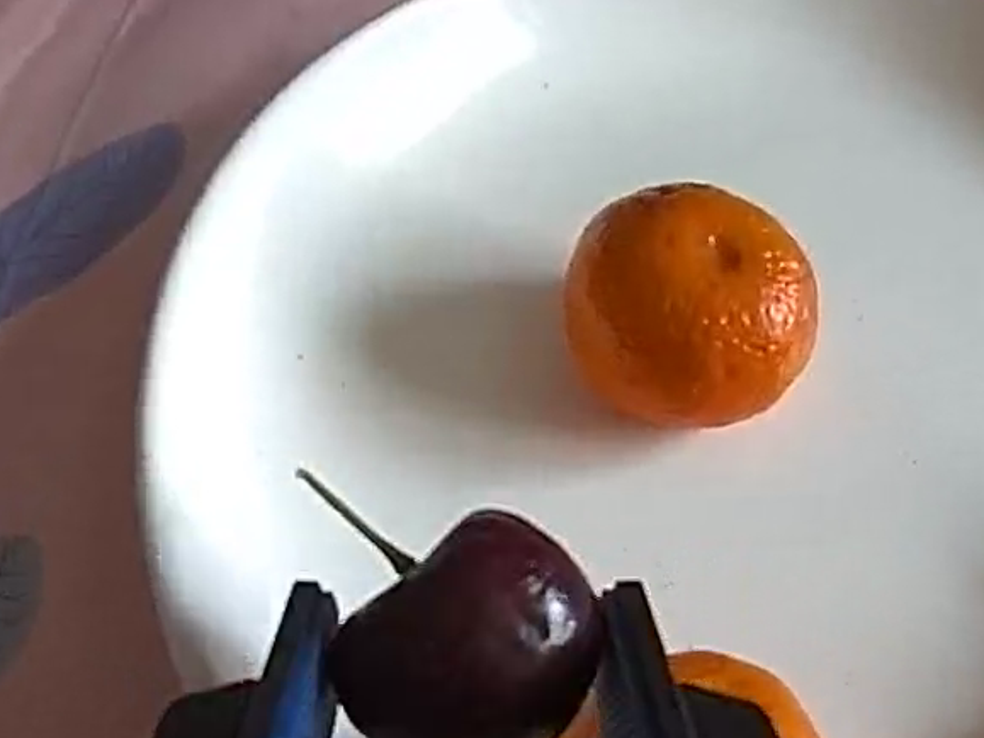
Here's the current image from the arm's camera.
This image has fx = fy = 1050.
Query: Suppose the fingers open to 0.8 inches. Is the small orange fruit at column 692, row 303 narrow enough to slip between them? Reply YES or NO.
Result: NO
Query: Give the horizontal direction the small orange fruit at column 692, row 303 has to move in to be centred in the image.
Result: left
